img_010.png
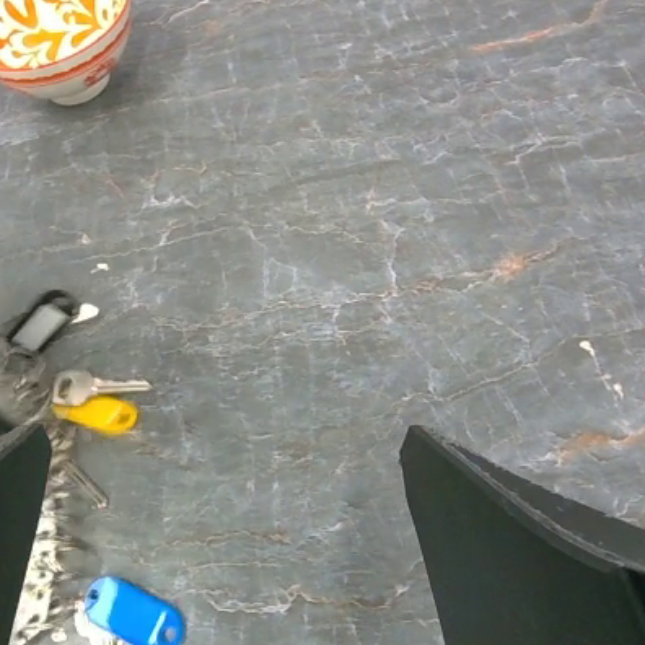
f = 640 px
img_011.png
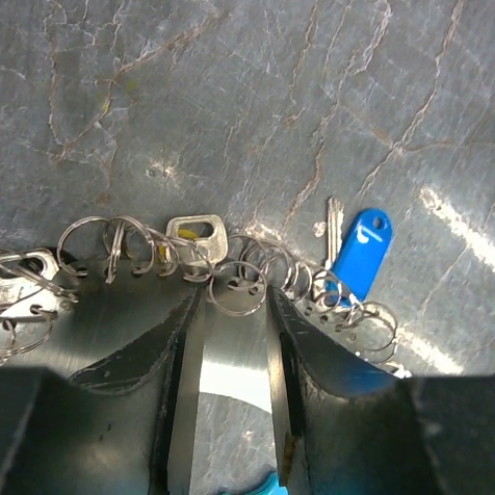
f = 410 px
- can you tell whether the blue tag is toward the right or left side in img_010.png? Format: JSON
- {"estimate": "left"}
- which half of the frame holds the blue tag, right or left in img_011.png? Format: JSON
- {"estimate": "right"}
